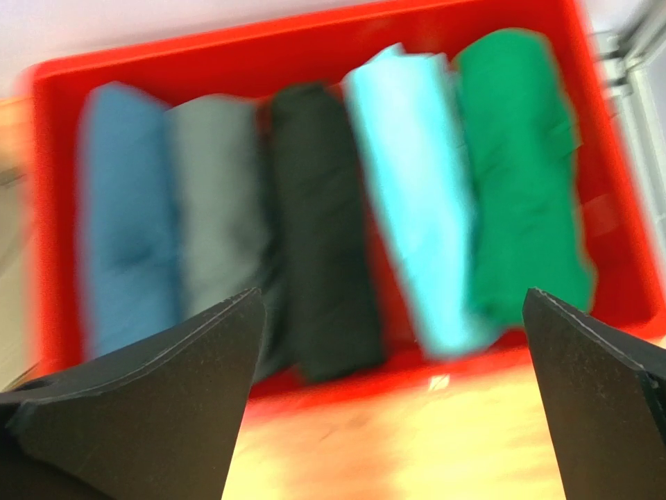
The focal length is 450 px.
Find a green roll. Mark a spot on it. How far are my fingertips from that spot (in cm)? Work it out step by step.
Where the fingertips would meet: at (392, 300), depth ≈ 14.9 cm
Green roll: at (519, 120), depth ≈ 34.0 cm
Ahead = object depth − fingertip depth = 34.0 − 14.9 = 19.1 cm
Right of the fingertips ≈ 9.5 cm
Down from the fingertips ≈ -11.4 cm
Distance = √(ahead² + right² + down²) = √(19.1² + 9.5² + (-11.4)²) = 24.2 cm
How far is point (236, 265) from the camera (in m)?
0.342
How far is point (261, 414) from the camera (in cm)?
31.2
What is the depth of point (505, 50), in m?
0.351
